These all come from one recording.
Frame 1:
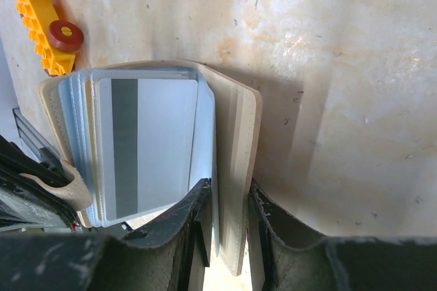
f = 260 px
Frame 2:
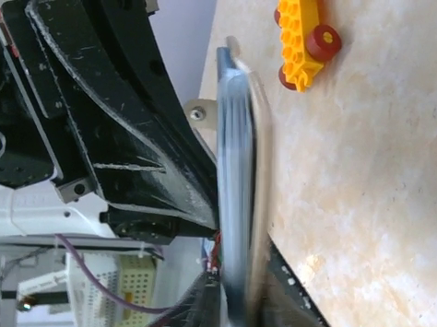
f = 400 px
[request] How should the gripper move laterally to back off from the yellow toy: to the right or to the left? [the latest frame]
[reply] Left.
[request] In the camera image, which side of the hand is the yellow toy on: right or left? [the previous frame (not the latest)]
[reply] Left.
